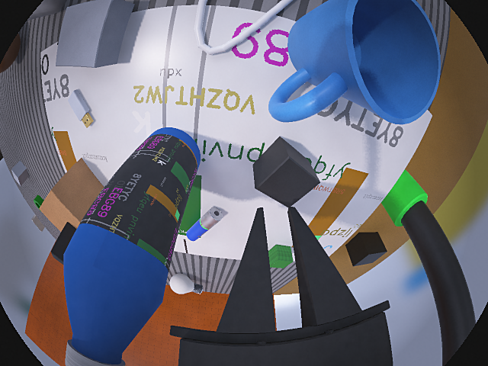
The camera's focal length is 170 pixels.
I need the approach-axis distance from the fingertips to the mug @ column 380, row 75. 0.6 inches.
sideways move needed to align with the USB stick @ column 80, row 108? 7.5 inches left.
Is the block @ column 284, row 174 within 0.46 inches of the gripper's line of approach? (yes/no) No.
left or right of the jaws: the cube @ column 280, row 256 Right.
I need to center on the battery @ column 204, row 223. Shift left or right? Left.
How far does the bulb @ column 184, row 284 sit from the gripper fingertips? 13.1 inches.
